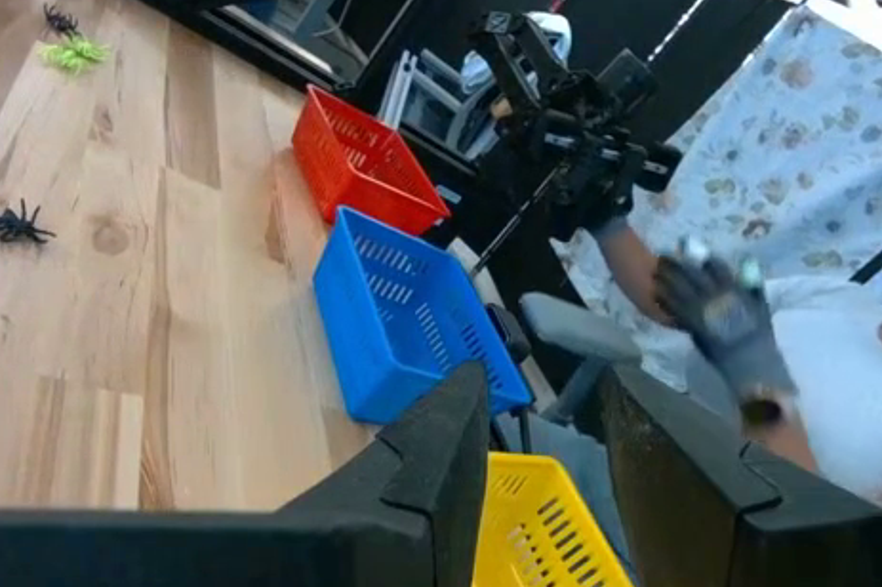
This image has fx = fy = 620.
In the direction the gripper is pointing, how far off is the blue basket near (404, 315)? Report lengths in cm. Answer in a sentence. Only counting the approach direction, the blue basket near (404, 315) is forward of the fingertip plane by 35.0 cm.
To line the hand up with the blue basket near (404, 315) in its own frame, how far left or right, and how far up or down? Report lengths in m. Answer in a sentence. To line the gripper up with the blue basket near (404, 315) in its own frame, it should move 0.083 m left and 0.131 m down.
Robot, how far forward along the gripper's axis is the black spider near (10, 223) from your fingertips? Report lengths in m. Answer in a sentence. Projected onto the approach axis, the distance from the fingertips to the black spider near (10, 223) comes to 0.195 m.
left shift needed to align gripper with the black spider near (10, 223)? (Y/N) Y
